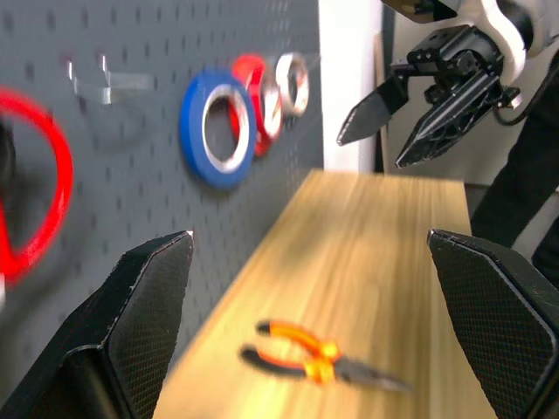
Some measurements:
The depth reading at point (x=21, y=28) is 17.7 centimetres.
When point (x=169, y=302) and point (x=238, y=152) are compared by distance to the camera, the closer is point (x=169, y=302).
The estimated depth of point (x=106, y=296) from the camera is 6.7 centimetres.
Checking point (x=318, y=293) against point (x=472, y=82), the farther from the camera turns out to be point (x=318, y=293).
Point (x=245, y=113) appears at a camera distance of 36.4 centimetres.
